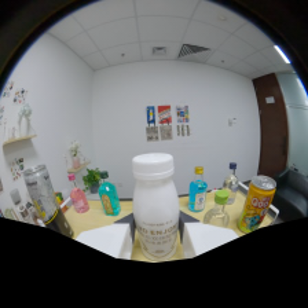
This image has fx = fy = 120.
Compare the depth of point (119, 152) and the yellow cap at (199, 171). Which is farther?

Point (119, 152).

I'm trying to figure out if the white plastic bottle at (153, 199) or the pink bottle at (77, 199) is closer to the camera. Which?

The white plastic bottle.

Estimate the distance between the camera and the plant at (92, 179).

Around 128 centimetres.

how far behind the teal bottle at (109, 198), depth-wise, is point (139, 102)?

Around 159 centimetres.

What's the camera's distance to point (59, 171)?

Around 99 centimetres.

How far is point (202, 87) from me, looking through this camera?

Around 177 centimetres.

